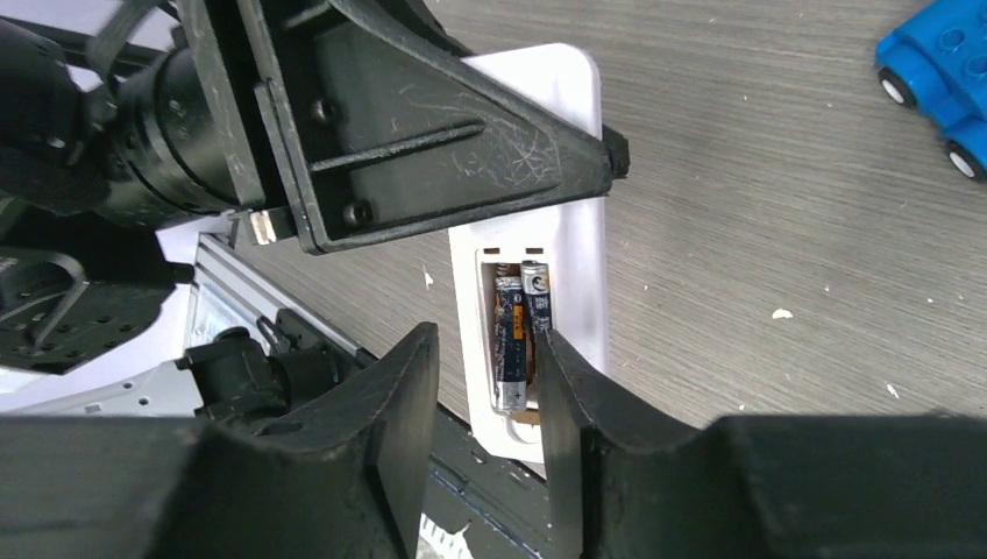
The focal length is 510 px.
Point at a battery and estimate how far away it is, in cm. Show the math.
Location: (509, 311)
Edge pixels: (509, 276), (509, 412)
Size in the image = 412 - 276 = 136 px
Real size ≈ 4.3 cm
Depth = focal length × real size / size in the image = 510 × 4.3 / 136 = 16.1 cm
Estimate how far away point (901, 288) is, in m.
0.264
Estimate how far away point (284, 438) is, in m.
0.067
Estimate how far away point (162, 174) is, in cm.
17.2
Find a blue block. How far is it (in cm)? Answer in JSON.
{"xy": [934, 51], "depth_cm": 22.4}
